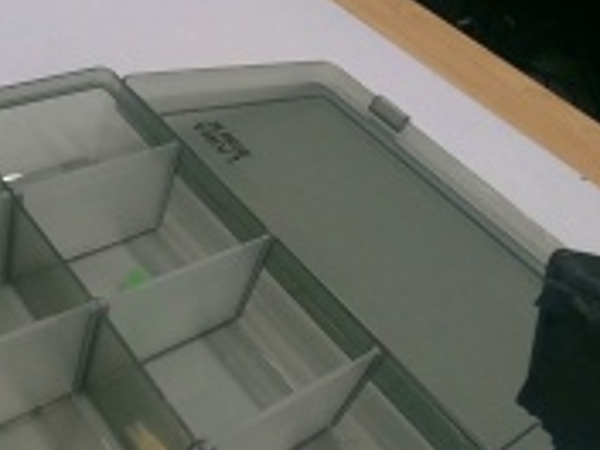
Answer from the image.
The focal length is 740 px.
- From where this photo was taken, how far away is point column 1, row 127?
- 251 mm
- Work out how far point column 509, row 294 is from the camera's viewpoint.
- 314 mm
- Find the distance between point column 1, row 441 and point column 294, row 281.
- 98 mm
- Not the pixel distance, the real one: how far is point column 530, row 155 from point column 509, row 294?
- 109 mm
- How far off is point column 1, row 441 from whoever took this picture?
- 196 mm
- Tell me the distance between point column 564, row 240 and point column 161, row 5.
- 233 mm
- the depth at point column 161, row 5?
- 402 mm
